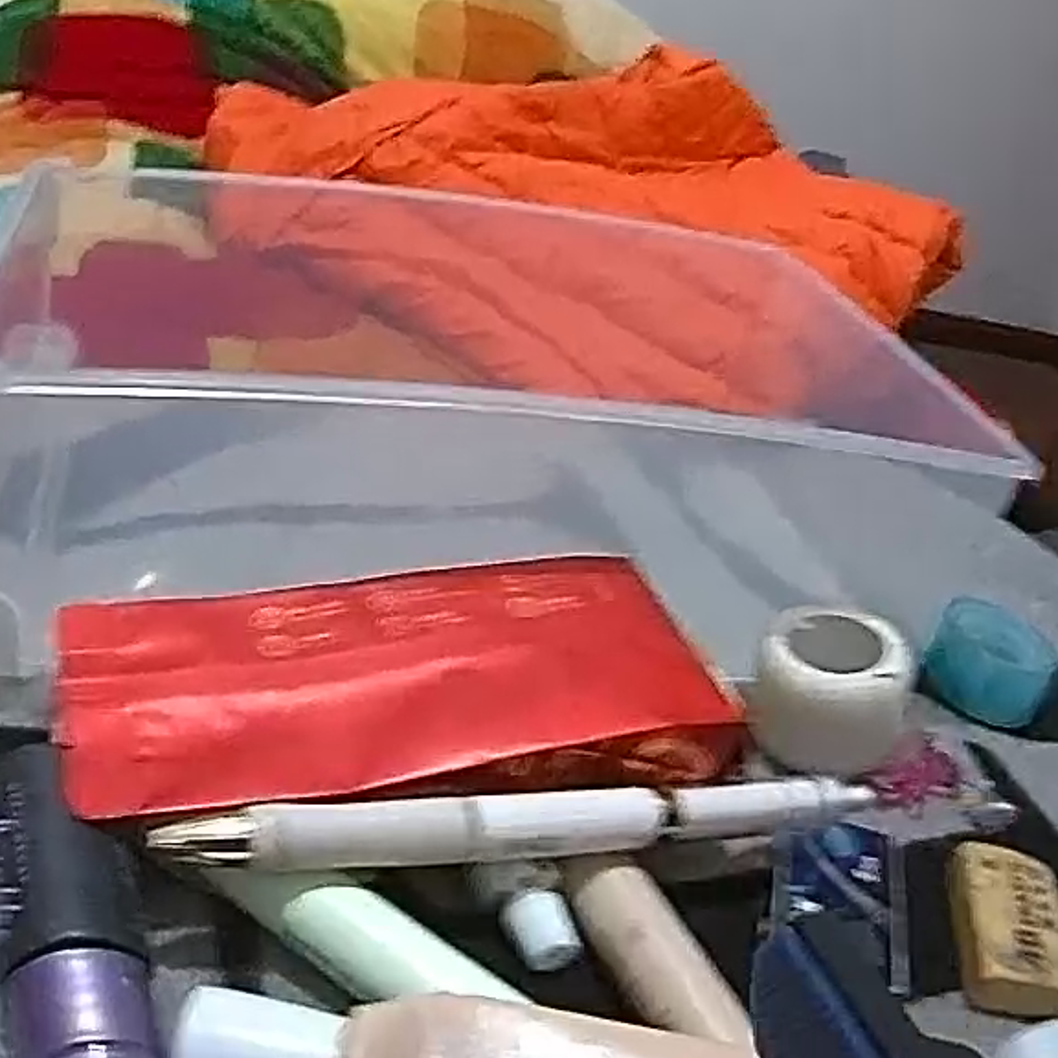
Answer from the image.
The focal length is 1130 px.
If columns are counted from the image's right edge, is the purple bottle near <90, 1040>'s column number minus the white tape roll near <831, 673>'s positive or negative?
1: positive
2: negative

1

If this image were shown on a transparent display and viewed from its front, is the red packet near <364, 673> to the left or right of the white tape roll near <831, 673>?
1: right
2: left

2

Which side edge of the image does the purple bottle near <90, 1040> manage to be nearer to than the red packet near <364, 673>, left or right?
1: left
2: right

1

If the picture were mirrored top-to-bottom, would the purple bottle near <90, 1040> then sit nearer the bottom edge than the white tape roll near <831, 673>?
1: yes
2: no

2

